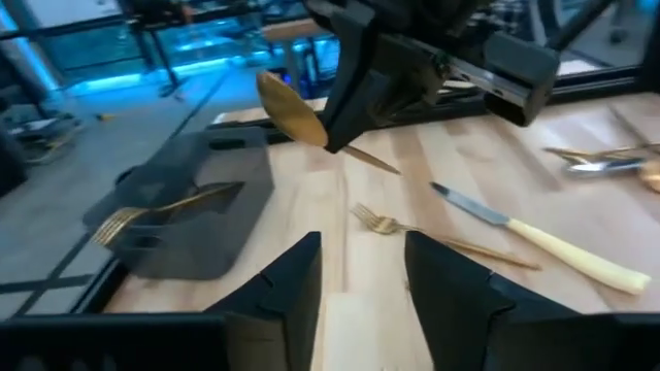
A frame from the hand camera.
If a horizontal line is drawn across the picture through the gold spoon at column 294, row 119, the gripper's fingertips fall below it.
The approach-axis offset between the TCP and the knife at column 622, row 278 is 0.13 m.
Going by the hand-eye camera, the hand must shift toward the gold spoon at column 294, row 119 up.
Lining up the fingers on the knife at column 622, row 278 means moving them 0.22 m to the right and 0.10 m down.
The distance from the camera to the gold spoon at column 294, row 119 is 0.18 m.
